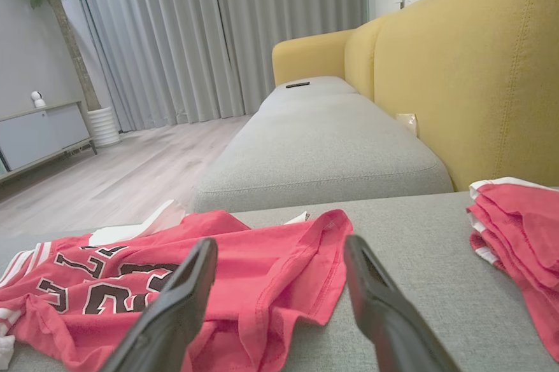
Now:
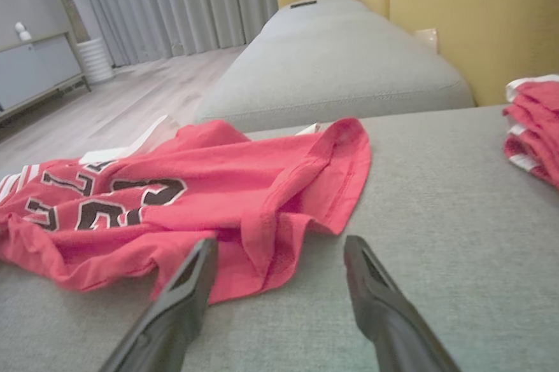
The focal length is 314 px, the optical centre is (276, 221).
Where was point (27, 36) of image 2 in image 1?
[42, 104]
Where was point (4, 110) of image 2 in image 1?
[12, 170]
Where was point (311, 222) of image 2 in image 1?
[300, 317]
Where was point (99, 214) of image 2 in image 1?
[106, 296]
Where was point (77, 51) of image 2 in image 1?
[88, 118]
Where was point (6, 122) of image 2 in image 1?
[11, 181]
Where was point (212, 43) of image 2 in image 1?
[214, 113]
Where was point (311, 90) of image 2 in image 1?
[304, 170]
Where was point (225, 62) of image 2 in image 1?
[225, 132]
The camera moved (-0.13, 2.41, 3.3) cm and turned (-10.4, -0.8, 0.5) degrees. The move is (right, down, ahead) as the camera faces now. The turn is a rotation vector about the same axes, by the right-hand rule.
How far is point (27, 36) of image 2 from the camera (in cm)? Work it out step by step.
In image 1: (42, 104)
Lens distortion: too large to triangulate
Estimated depth ≈ 242.9 cm
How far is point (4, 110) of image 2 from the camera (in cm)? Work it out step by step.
In image 1: (12, 170)
Lens distortion: too large to triangulate
Estimated depth ≈ 197.8 cm
